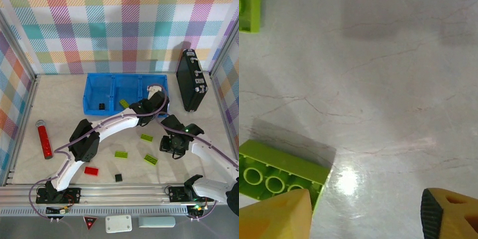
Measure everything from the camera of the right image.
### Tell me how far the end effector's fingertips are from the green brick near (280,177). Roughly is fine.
~10cm.

